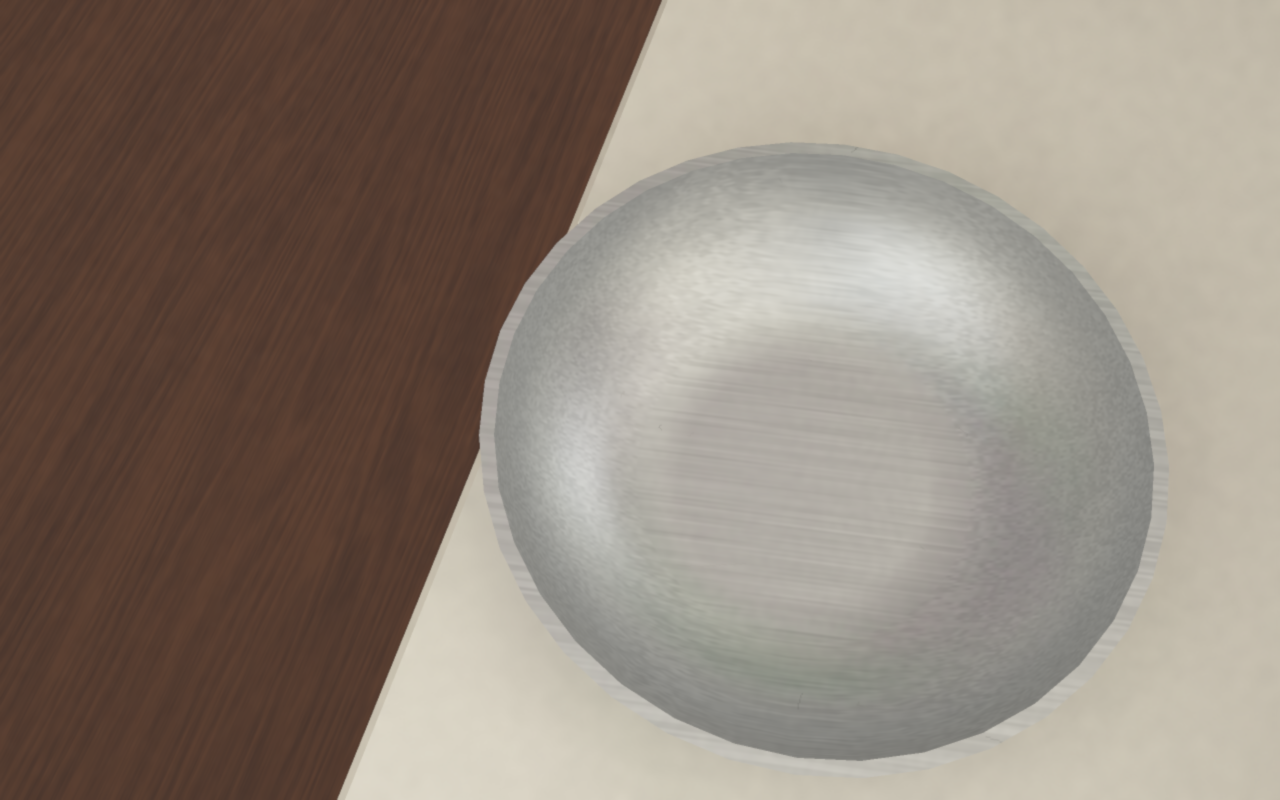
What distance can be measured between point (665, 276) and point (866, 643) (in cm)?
9.4

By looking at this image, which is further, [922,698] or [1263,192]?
[1263,192]

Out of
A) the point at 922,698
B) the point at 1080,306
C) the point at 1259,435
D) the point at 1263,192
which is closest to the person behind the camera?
the point at 922,698

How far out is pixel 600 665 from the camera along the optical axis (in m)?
0.230

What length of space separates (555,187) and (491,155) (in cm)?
6.9

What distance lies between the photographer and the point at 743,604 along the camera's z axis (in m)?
0.266

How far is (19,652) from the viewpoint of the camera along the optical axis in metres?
0.935

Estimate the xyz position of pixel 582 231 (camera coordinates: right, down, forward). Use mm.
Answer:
(-13, -37, 269)

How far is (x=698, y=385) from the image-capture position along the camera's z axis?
0.943 ft

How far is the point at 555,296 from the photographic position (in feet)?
0.884

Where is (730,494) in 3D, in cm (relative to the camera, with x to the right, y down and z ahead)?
(2.0, 2.1, 27.6)

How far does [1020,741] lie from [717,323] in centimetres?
11.4

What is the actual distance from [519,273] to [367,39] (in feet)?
0.993

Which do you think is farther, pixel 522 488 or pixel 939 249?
pixel 939 249

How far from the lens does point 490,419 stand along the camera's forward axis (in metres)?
0.250

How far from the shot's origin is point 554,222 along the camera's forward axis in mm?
1101

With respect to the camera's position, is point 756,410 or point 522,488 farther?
point 756,410

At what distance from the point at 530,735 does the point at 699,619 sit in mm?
43

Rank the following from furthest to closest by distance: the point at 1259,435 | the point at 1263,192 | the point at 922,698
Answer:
the point at 1263,192
the point at 1259,435
the point at 922,698

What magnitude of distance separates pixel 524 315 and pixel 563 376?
19 millimetres

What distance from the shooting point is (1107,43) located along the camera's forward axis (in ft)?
1.104

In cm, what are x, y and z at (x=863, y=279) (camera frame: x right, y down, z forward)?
(5.3, -2.9, 29.2)

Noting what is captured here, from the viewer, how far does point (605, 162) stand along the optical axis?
0.318 meters
